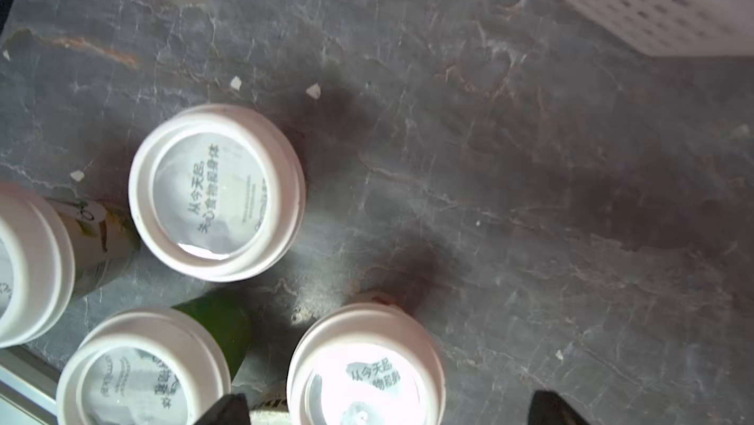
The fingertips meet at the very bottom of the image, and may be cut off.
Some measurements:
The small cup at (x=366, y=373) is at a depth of 157 mm.
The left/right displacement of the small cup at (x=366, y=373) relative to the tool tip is 8 mm left.
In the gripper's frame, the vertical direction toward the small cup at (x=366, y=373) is down.
